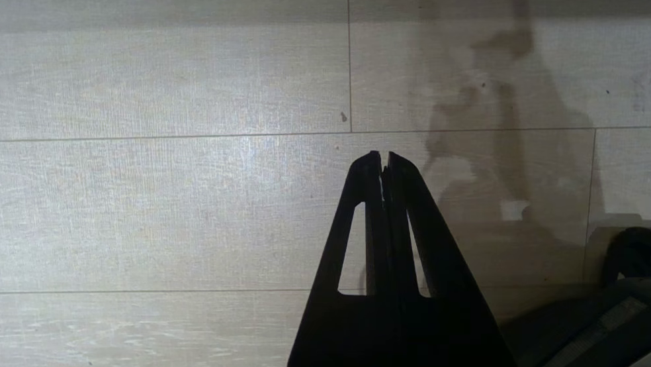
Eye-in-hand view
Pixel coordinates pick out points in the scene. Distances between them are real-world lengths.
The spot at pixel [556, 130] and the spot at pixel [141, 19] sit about 0.497 metres from each other.
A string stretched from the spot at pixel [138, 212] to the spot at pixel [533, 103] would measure 0.493 metres.
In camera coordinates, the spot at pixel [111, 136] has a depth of 0.526 metres.
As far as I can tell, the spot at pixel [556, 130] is 0.489 metres from the camera.
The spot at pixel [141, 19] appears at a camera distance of 0.499 metres.
